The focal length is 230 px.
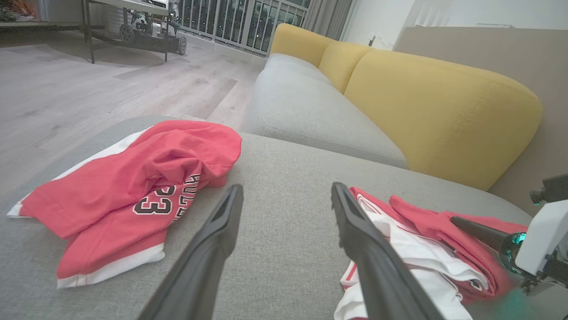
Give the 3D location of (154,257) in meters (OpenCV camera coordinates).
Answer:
(-0.112, 0.085, 0.190)

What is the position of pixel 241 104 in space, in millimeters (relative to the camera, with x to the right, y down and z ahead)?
(-334, -433, 1785)

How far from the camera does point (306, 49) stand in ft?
8.983

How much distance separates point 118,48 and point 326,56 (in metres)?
2.122

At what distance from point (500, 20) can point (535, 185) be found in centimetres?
110.5

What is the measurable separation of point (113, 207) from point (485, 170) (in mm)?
997

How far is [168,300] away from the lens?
57mm

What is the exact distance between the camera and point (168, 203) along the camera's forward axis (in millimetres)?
207

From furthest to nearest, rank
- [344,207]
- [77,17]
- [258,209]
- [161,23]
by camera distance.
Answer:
[161,23], [77,17], [258,209], [344,207]

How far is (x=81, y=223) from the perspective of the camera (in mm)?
175

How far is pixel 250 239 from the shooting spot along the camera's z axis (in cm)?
23.8

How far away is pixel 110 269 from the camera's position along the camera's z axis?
170mm

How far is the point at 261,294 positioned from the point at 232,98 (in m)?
1.828

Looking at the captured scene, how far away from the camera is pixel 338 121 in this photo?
78.6 centimetres

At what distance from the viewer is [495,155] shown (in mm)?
704

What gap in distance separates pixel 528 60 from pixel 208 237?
122.3 centimetres

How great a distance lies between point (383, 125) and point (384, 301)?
1111 millimetres

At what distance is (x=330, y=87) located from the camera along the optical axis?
148.0 centimetres

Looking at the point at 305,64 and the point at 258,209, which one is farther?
the point at 305,64

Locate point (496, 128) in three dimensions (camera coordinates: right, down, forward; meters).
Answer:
(0.649, -0.096, 0.663)

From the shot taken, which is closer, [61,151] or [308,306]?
[308,306]

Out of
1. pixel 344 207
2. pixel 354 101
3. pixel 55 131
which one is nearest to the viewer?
pixel 344 207

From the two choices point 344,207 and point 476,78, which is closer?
point 344,207
